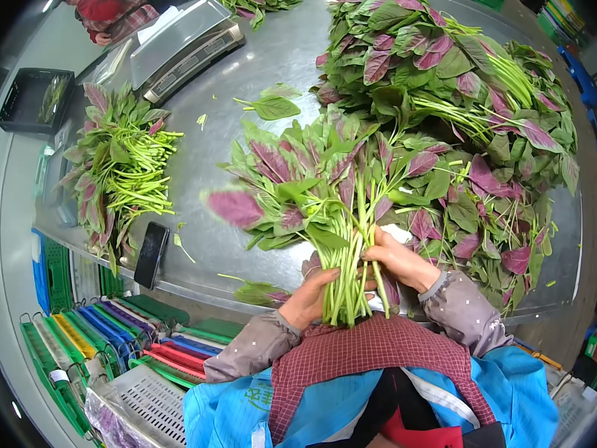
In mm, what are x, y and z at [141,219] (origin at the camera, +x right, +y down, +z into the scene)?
(-443, -14, 535)

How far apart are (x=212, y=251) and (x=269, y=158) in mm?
259

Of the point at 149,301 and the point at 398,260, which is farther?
the point at 149,301

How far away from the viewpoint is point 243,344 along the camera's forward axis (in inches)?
11.74

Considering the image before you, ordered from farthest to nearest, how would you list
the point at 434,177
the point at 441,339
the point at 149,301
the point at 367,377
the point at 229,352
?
the point at 149,301 > the point at 434,177 > the point at 229,352 > the point at 441,339 > the point at 367,377

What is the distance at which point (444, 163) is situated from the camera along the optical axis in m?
0.362

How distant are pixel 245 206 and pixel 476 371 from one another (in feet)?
1.347

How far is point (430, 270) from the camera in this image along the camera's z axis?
287 mm

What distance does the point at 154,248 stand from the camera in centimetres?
48.8

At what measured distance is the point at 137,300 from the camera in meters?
1.287

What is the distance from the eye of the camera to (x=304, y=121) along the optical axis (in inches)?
18.10

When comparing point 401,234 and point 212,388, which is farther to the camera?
point 401,234

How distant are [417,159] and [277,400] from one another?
0.416 m

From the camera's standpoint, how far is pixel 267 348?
0.303 metres

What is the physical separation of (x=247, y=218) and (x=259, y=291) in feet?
0.584

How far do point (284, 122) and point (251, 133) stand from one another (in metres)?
0.133

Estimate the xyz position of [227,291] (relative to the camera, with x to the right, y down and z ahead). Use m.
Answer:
(-0.155, 0.147, 0.471)

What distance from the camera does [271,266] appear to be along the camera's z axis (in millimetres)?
462

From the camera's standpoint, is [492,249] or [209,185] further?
[209,185]

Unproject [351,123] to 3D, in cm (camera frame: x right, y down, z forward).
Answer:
(10.0, -19.2, 39.8)

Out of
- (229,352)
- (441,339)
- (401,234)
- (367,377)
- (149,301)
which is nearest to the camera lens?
(367,377)

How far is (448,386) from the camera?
0.148m

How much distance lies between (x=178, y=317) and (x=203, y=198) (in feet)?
4.081
